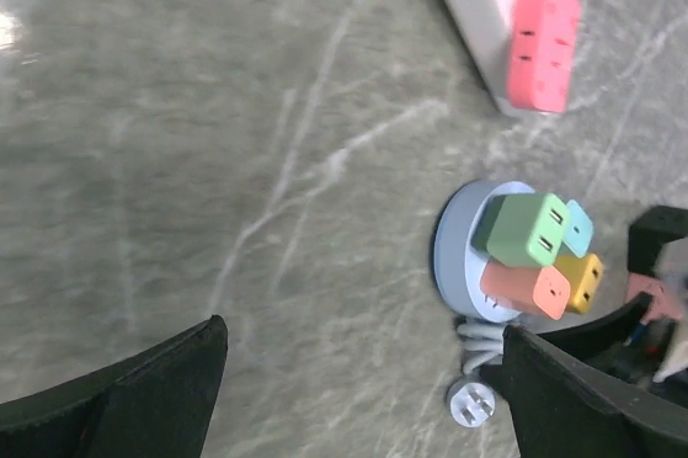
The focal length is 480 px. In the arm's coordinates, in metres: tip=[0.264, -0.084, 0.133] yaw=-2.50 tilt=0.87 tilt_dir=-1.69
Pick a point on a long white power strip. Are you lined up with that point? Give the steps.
Long white power strip: at (480, 3)
Going straight down, the gripper lands at: (215, 254)
Gap right in the picture ≈ 0.135 m
Gap up in the picture ≈ 0.126 m
Picture right, in the arm's axes = (cos(yaw), sin(yaw)) = (cos(-2.50), sin(-2.50)) = (-0.801, -0.598)
Picture up, in the arm's axes = (-sin(yaw), cos(yaw)) = (0.598, -0.801)
Move = gap right × picture right + gap up × picture up = 0.135 × (-0.801, -0.598) + 0.126 × (0.598, -0.801) = (-0.033, -0.182) m
Target = tip + move = (0.264, -0.084) + (-0.033, -0.182) = (0.231, -0.266) m
Distance to move = √((-0.033)² + (-0.182)²) = 0.185 m
Lined up (within 0.02 m)? 0.185 ≥ 0.02, so no
